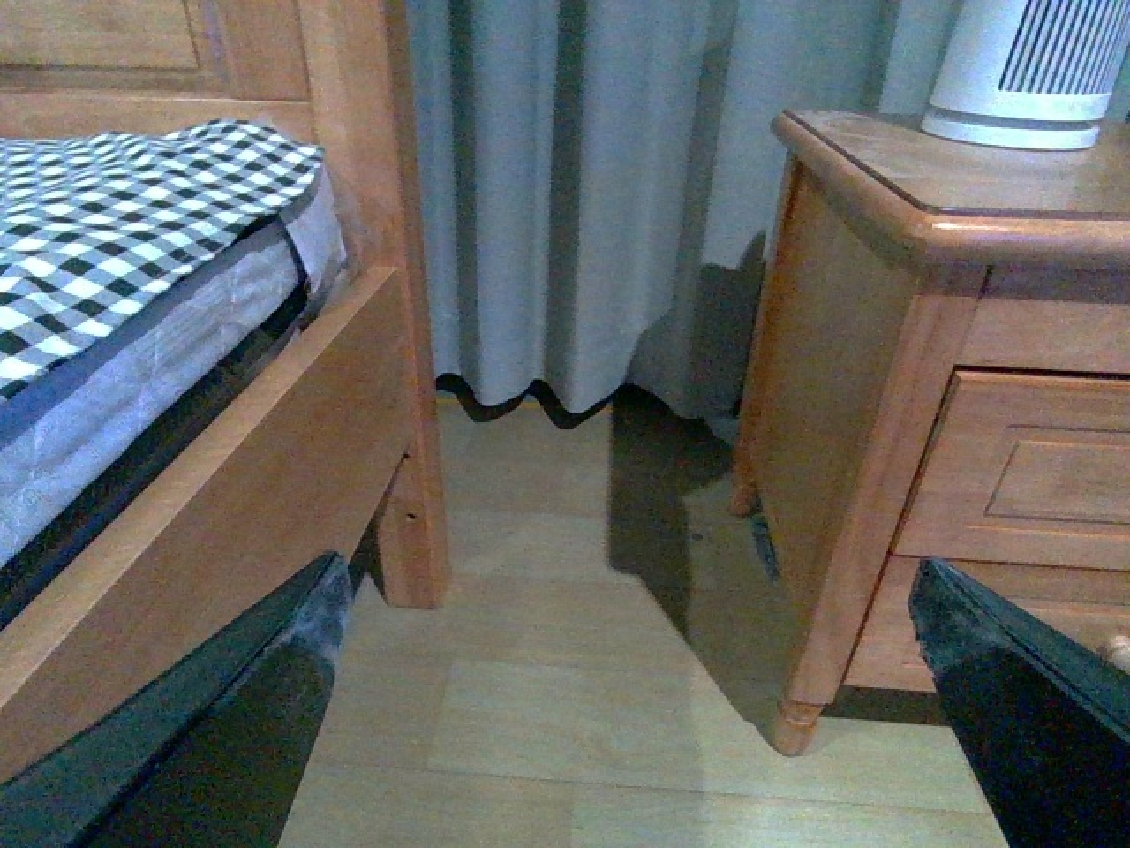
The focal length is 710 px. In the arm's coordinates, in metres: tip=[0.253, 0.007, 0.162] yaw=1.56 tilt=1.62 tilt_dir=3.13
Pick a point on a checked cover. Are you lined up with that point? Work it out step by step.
Checked cover: at (112, 216)
Where the gripper would land if lowered straight down: below the image
Gap right in the image ≈ -0.223 m
Gap up in the image ≈ 0.261 m
Image right, in the arm's axes = (cos(yaw), sin(yaw)) = (cos(1.56), sin(1.56)) = (0.011, 1.000)
Image up, in the arm's axes = (-sin(yaw), cos(yaw)) = (-1.000, 0.011)
Move = gap right × image right + gap up × image up = -0.223 × (0.011, 1.000) + 0.261 × (-1.000, 0.011) = (-0.263, -0.220) m
Target = tip + move = (0.253, 0.007) + (-0.263, -0.220) = (-0.010, -0.213) m
Length of the move = √((-0.263)² + (-0.220)²) = 0.343 m
Lined up (within 0.02 m)? 0.343 ≥ 0.02, so no
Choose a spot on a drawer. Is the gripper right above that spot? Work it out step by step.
Drawer: at (1026, 472)
Where the gripper would land if lowered straight down: below the image
Gap right in the image ≈ 0.286 m
Gap up in the image ≈ 0.296 m
Image right, in the arm's axes = (cos(yaw), sin(yaw)) = (cos(1.56), sin(1.56)) = (0.011, 1.000)
Image up, in the arm's axes = (-sin(yaw), cos(yaw)) = (-1.000, 0.011)
Move = gap right × image right + gap up × image up = 0.286 × (0.011, 1.000) + 0.296 × (-1.000, 0.011) = (-0.293, 0.289) m
Target = tip + move = (0.253, 0.007) + (-0.293, 0.289) = (-0.040, 0.296) m
Length of the move = √((-0.293)² + 0.289²) = 0.412 m
Lined up (within 0.02 m)? 0.412 ≥ 0.02, so no
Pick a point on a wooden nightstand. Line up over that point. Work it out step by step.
Wooden nightstand: at (936, 407)
Where the gripper would land if lowered straight down: below the image
Gap right in the image ≈ 0.222 m
Gap up in the image ≈ 0.304 m
Image right, in the arm's axes = (cos(yaw), sin(yaw)) = (cos(1.56), sin(1.56)) = (0.011, 1.000)
Image up, in the arm's axes = (-sin(yaw), cos(yaw)) = (-1.000, 0.011)
Move = gap right × image right + gap up × image up = 0.222 × (0.011, 1.000) + 0.304 × (-1.000, 0.011) = (-0.302, 0.225) m
Target = tip + move = (0.253, 0.007) + (-0.302, 0.225) = (-0.049, 0.232) m
Length of the move = √((-0.302)² + 0.225²) = 0.377 m
Lined up to begin with (within 0.02 m)? 0.377 ≥ 0.02, so no
